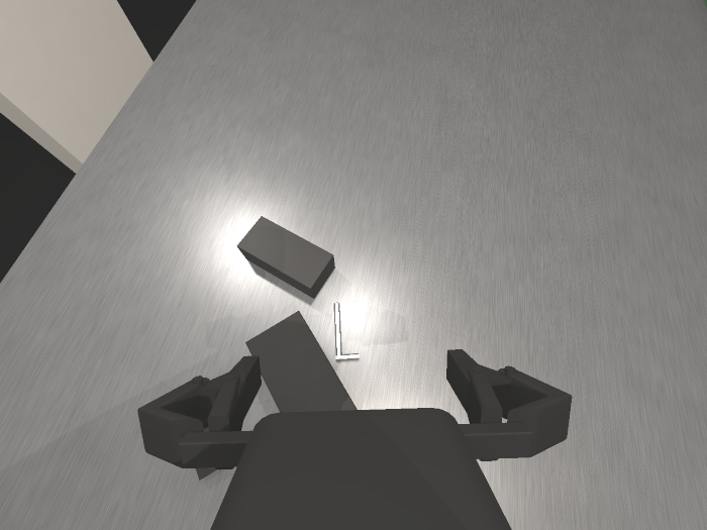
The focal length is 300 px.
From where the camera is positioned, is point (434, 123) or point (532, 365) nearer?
point (532, 365)

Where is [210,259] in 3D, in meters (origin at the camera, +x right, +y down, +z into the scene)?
(-0.192, -0.007, 0.404)

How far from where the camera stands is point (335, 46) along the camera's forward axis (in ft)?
1.910

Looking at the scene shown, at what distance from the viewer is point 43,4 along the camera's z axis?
1100mm

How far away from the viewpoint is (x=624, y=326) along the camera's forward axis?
1.233 ft

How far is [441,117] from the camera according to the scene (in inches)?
20.16

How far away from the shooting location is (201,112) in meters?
0.511

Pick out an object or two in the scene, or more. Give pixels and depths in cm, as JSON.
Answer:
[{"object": "block", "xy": [287, 256], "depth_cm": 36.3}, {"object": "hex key", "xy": [338, 338], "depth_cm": 35.9}, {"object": "box", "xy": [298, 368], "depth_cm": 27.2}]

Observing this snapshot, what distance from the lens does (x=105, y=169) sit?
462mm

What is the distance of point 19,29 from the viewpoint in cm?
104.5

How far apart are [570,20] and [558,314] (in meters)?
0.632

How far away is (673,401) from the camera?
343 millimetres

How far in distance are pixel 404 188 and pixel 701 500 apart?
18.47 inches

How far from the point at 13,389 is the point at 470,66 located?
2.681 ft

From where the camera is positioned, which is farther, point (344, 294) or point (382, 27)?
point (382, 27)

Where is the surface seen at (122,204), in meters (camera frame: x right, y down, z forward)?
(-0.335, -0.088, 0.437)

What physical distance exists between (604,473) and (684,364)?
6.61 inches
